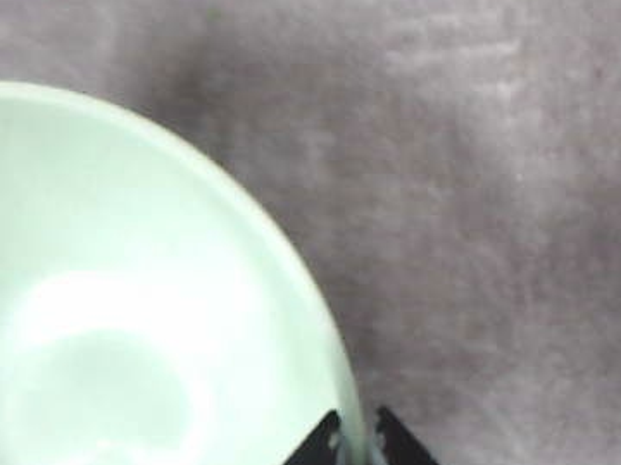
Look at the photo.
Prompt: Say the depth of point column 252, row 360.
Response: approximately 16.3 centimetres

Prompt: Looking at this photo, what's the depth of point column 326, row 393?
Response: approximately 14.2 centimetres

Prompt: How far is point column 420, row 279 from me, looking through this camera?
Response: approximately 18.3 centimetres

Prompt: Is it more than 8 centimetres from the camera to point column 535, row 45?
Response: yes

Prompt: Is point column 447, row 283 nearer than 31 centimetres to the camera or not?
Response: yes

